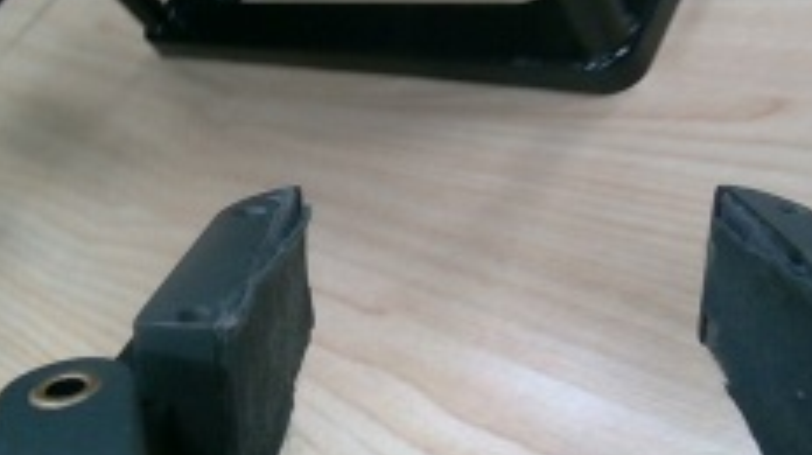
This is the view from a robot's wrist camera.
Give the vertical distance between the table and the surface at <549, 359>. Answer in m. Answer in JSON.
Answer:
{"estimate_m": 0.000}
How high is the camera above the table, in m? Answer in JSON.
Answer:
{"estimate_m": 0.176}
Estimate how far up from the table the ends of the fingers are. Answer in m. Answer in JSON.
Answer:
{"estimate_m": 0.088}
